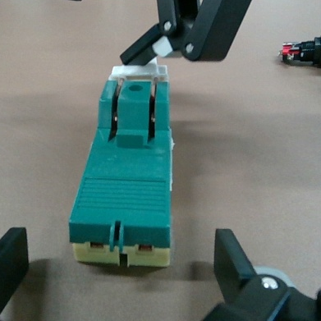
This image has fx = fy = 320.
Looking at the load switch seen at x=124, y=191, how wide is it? 1.7 inches
